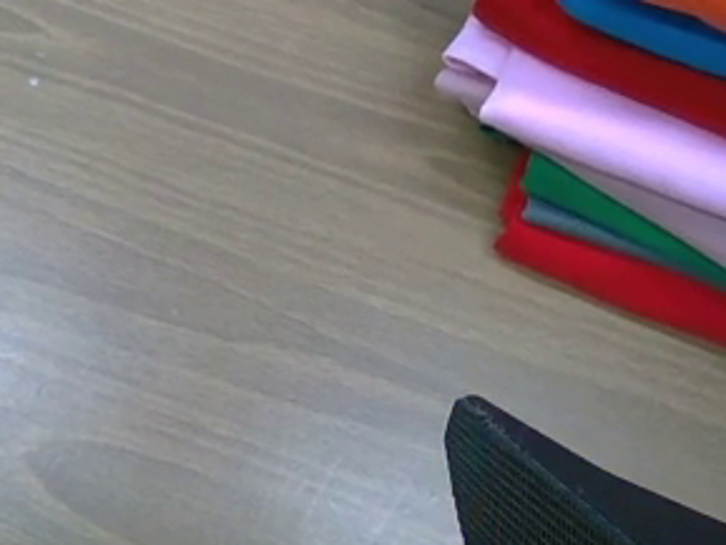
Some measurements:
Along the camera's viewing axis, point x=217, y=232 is 331 millimetres out.
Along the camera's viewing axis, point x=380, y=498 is 314 millimetres out.
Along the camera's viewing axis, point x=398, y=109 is 352 millimetres out.
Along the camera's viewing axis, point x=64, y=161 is 330 millimetres out.
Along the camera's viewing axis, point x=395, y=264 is 336 millimetres out.
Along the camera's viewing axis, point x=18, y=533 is 295 millimetres out.
